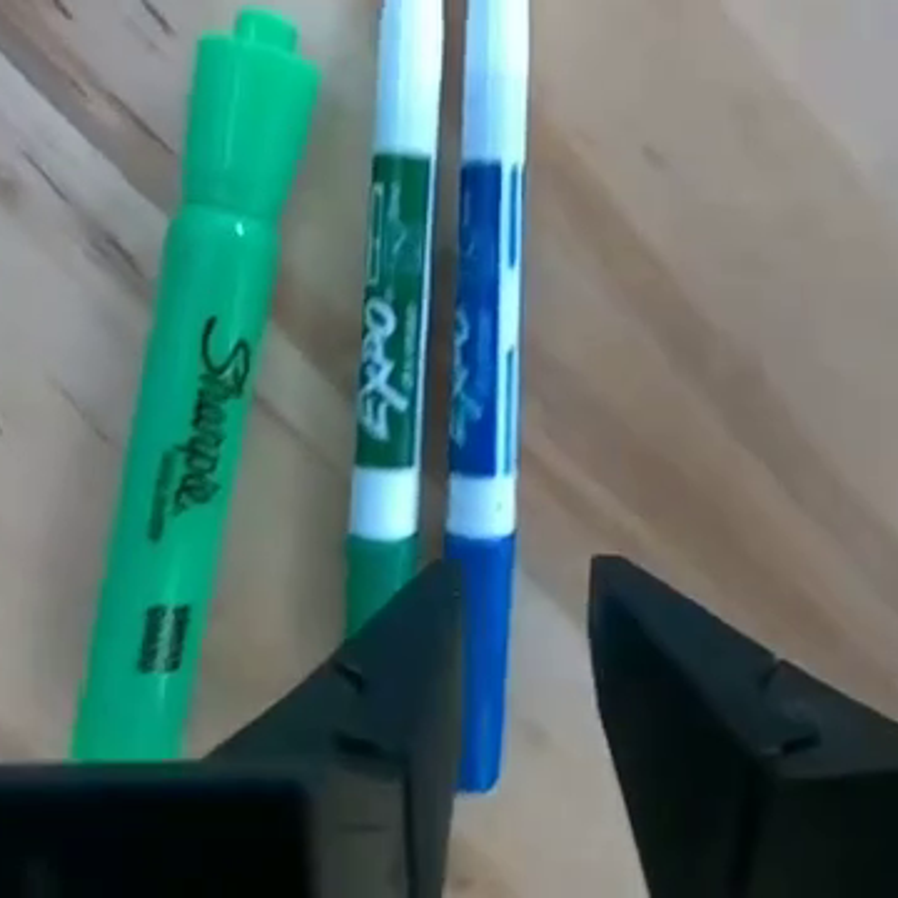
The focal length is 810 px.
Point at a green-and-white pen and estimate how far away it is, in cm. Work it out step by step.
Position in the image: (392, 300)
Endpoints: (362, 317), (427, 320)
Size in the image = √((427 − 362)² + (320 − 317)²) = 65 px
True size ≈ 1.0 cm
Distance from the camera = focal length × true size / size in the image = 810 × 1.0 / 65 = 12.5 cm
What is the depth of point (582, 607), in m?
0.143
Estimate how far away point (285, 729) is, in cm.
6.2
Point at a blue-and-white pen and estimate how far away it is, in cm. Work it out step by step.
Position in the image: (485, 375)
Endpoints: (453, 395), (521, 397)
Size in the image = √((521 − 453)² + (397 − 395)²) = 68 px
True size ≈ 1.1 cm
Distance from the camera = focal length × true size / size in the image = 810 × 1.1 / 68 = 13.1 cm
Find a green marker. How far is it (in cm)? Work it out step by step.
Position in the image: (180, 447)
Endpoints: (141, 378), (254, 398)
Size in the image = √((254 − 141)² + (398 − 378)²) = 115 px
True size ≈ 1.7 cm
Distance from the camera = focal length × true size / size in the image = 810 × 1.7 / 115 = 12.0 cm
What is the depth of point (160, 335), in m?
0.120
